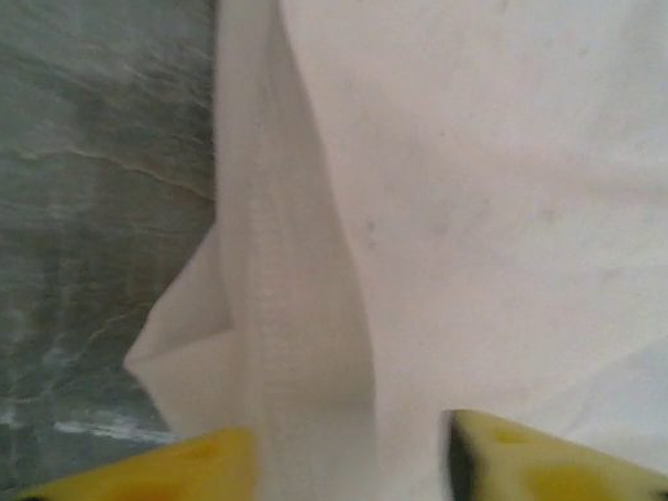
Estimate the true distance between point (415, 492) and point (531, 30). approx. 126 mm
distance point (231, 275) and point (606, 373) approx. 123 mm
Let me know the depth of point (140, 362). approx. 116 mm
Tell me the distance from the camera to point (606, 373). approx. 160 mm
